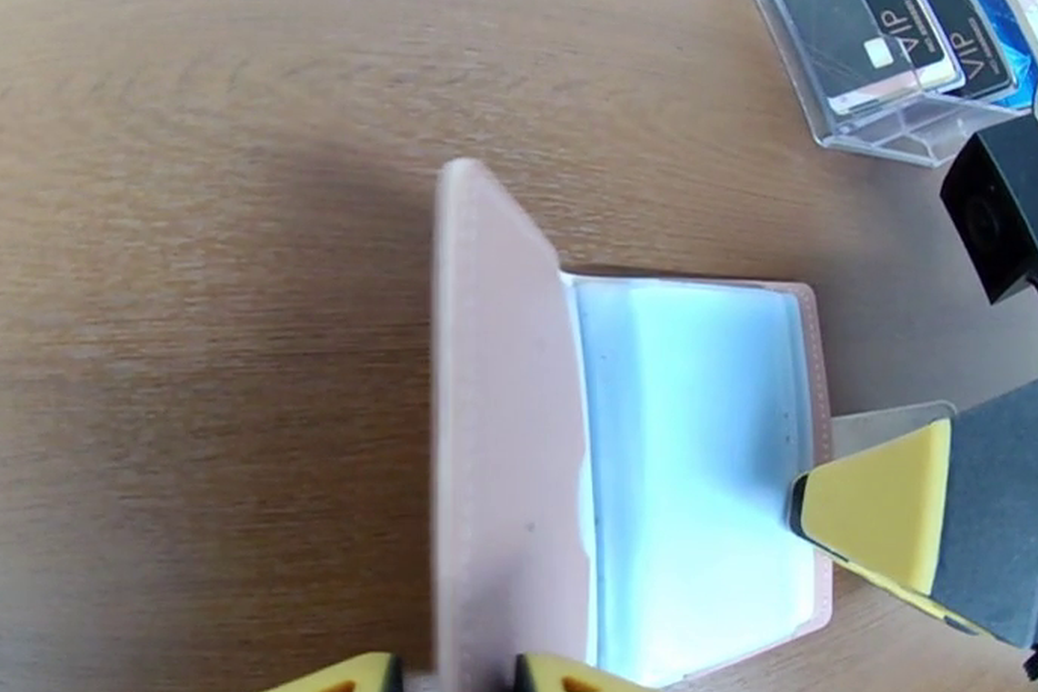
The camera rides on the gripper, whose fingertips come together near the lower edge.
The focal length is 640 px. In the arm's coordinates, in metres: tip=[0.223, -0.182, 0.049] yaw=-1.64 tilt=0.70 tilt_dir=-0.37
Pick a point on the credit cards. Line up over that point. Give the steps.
Credit cards: pixel (881, 8)
Spot straight below the gripper: (487, 664)
Gap right in the picture ≈ 0.148 m
Gap up in the picture ≈ 0.181 m
Picture right, in the arm's axes = (cos(yaw), sin(yaw)) = (cos(-1.64), sin(-1.64)) = (-0.069, -0.998)
Picture up, in the arm's axes = (-sin(yaw), cos(yaw)) = (0.998, -0.069)
Move = gap right · picture right + gap up · picture up = 0.148 · (-0.069, -0.998) + 0.181 · (0.998, -0.069) = (0.170, -0.160) m
Goal = tip + move = (0.223, -0.182) + (0.170, -0.160) = (0.393, -0.342) m
Distance to move = √(0.170² + (-0.160)²) = 0.233 m
Lined up before moving (within 0.02 m)? 0.233 ≥ 0.02, so no
